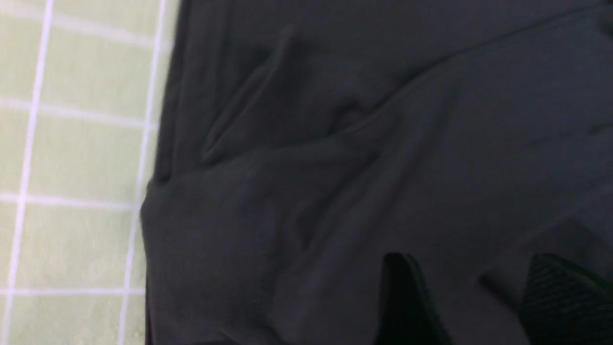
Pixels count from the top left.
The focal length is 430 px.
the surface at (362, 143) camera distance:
256 mm.
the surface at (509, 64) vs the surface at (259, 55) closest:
The surface at (259, 55).
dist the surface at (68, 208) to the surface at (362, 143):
157 mm.
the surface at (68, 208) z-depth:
201 mm.
